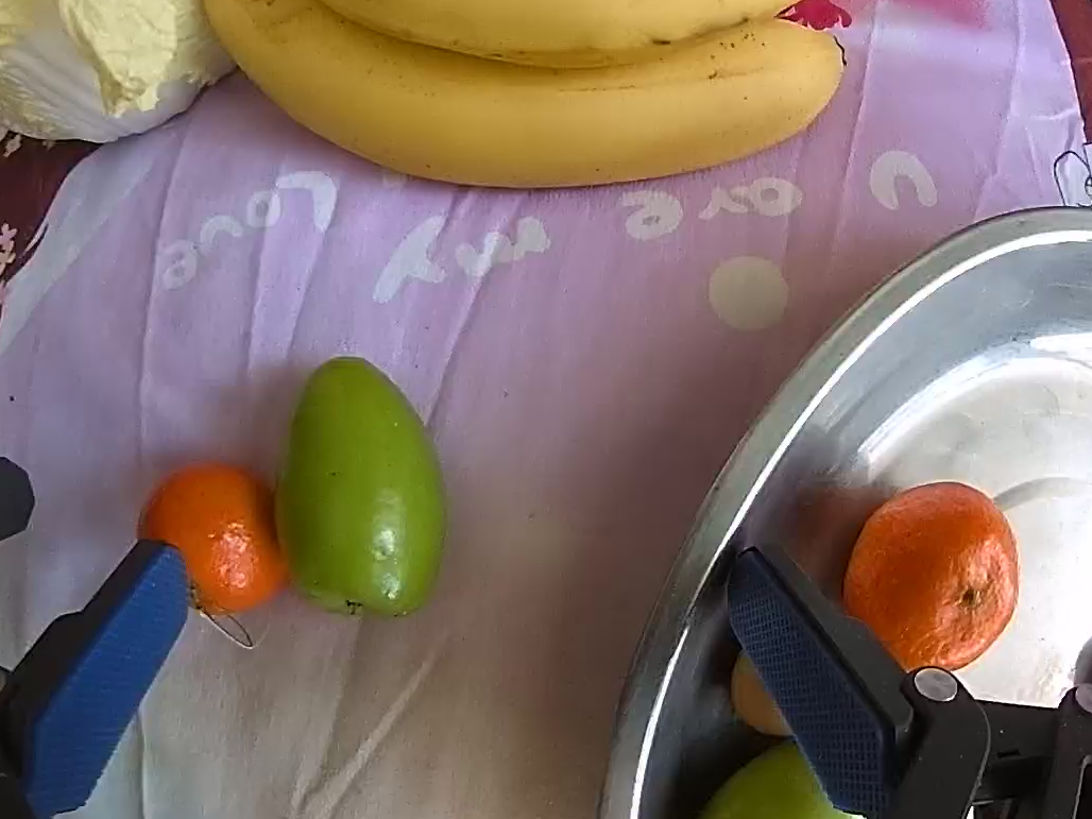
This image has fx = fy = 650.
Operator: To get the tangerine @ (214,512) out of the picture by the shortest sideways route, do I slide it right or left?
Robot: Left.
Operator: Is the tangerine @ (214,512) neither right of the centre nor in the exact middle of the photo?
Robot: Yes.
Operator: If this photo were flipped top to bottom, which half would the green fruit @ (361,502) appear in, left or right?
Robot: Left.
